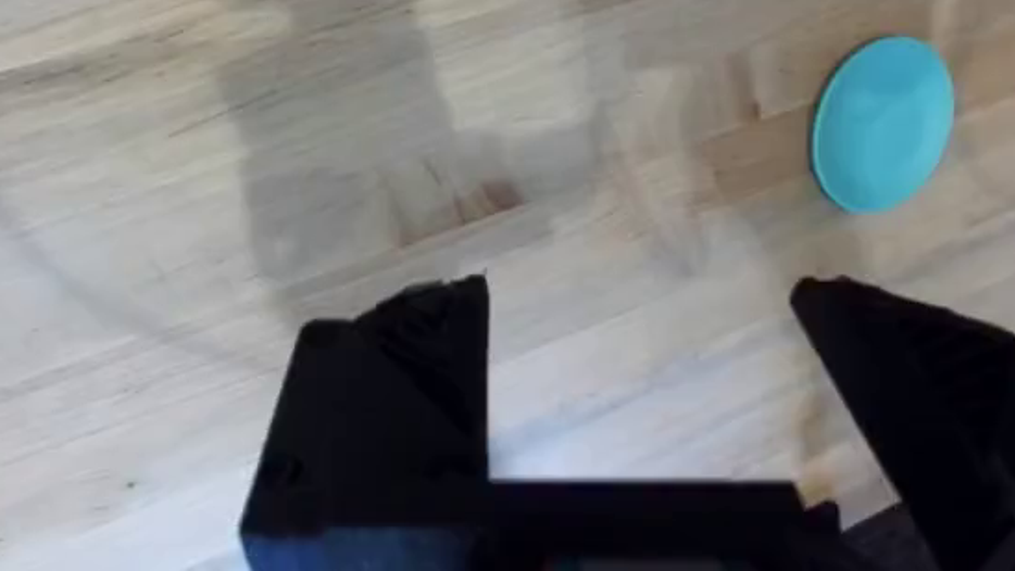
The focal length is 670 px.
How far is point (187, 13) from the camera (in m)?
0.313
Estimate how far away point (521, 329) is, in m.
0.412
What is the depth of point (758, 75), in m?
0.416
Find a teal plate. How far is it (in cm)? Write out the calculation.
Location: (888, 104)
Edge pixels: (854, 212), (911, 40)
Apparent span = √((911 - 854)² + (212 - 40)²) = 181 px
True span ≈ 11.5 cm
Depth = focal length × true span / apparent span = 670 × 11.5 / 181 = 42.6 cm
